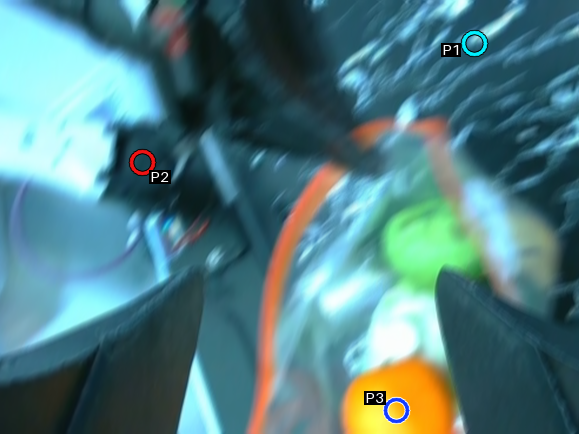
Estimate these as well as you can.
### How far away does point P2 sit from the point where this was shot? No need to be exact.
roughly 46 centimetres

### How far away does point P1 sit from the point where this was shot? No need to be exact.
roughly 47 centimetres

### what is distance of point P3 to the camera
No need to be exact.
roughly 28 centimetres

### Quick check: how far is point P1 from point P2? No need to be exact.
roughly 36 centimetres

